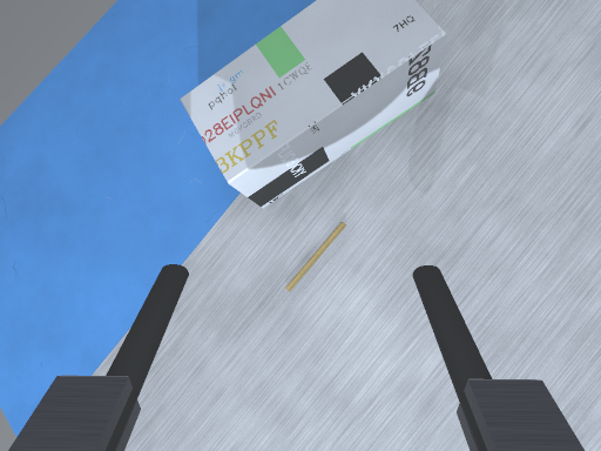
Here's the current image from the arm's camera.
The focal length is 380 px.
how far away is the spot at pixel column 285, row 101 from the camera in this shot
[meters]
Around 0.178 meters.
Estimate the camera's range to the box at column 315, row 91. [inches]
The depth is 6.9 inches.
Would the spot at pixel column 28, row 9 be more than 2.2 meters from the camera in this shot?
No
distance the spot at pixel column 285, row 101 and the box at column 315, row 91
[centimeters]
Looks like 1.5 centimeters.
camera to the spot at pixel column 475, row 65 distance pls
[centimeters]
Approximately 21.2 centimeters.
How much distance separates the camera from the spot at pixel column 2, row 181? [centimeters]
Somewhere near 27.9 centimeters.
